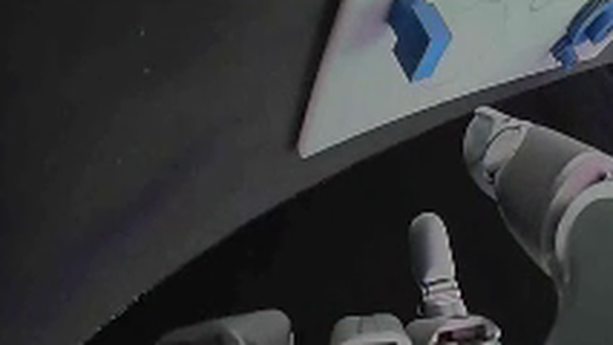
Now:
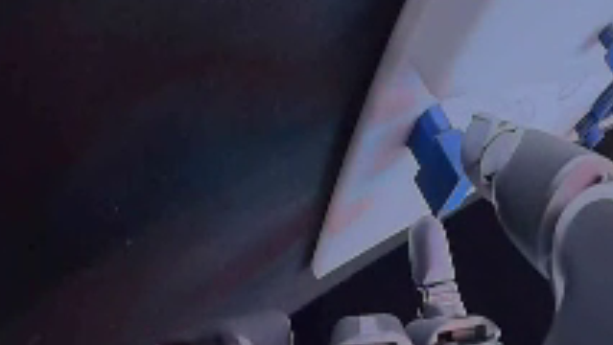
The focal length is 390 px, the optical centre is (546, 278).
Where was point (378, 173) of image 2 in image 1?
[361, 48]
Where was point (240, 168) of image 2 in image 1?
[241, 23]
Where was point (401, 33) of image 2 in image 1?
out of view
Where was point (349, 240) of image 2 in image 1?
[335, 122]
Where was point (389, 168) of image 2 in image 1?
[372, 43]
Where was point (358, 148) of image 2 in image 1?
[343, 19]
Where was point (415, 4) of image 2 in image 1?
out of view
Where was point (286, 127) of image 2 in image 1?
out of view
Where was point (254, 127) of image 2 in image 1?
out of view
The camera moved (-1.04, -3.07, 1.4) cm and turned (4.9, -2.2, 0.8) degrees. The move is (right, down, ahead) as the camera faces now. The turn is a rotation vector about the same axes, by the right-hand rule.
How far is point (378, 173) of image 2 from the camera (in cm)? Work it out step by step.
In image 1: (361, 48)
Lens distortion: too large to triangulate
Depth by eye ≈ 13.9 cm
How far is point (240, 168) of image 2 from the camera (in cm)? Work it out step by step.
In image 1: (241, 23)
Lens distortion: too large to triangulate
Depth by eye ≈ 8.4 cm
